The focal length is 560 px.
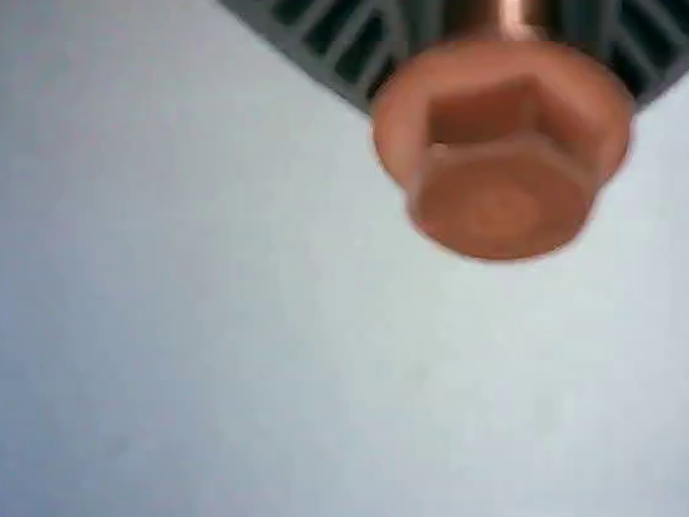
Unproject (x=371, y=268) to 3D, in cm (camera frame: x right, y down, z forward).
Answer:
(1.0, 0.4, 21.0)

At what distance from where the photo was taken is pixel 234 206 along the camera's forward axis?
20.2cm

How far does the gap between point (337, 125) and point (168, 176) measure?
61 millimetres

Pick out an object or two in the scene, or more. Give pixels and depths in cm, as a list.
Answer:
- white sheet (207, 336): 21.9 cm

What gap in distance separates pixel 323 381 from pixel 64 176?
121mm

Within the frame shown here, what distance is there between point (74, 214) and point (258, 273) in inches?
2.67

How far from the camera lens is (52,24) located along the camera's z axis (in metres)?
0.178

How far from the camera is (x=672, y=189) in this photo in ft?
0.650

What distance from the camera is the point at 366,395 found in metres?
0.228

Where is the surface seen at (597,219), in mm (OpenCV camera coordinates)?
(91, -14, 203)

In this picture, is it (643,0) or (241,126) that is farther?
(241,126)

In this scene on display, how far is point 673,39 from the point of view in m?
0.072

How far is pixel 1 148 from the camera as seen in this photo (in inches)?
7.66

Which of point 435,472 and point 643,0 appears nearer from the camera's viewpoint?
point 643,0

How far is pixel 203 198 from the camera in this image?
201mm

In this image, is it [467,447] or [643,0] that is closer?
[643,0]

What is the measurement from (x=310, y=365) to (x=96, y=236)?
9.3 centimetres

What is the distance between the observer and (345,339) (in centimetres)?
22.0
